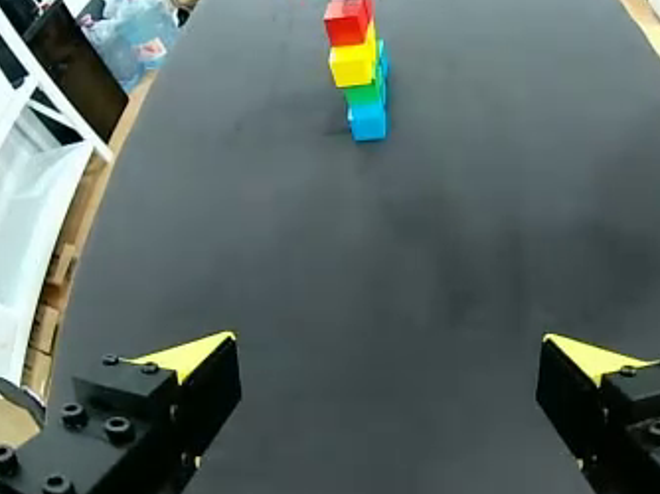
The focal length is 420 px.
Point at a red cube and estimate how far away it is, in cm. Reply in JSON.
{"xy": [348, 16], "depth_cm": 32.3}
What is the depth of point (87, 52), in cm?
153.8
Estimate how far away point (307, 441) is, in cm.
25.3
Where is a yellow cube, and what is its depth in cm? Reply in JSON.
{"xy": [352, 62], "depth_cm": 34.0}
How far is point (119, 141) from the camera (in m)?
1.719
